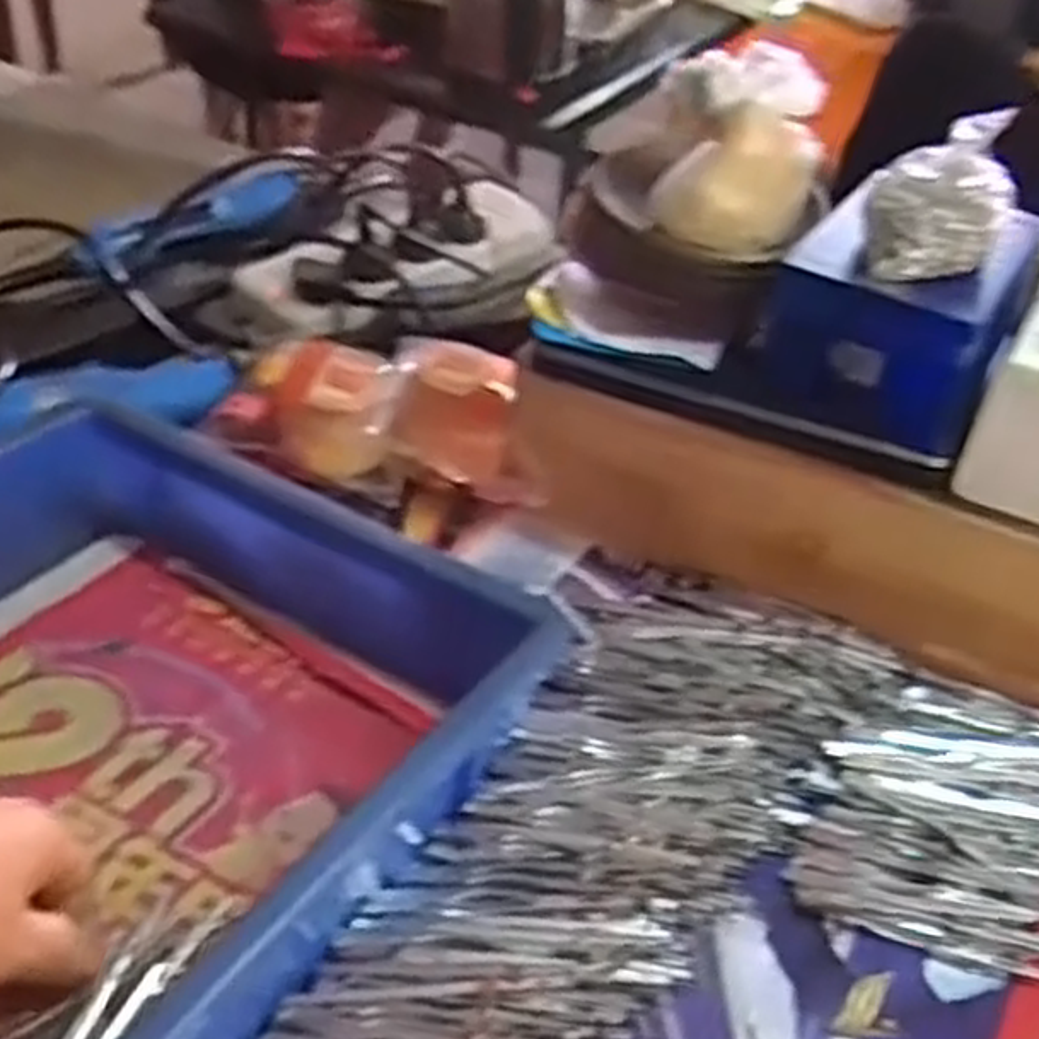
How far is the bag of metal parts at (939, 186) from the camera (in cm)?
51.8
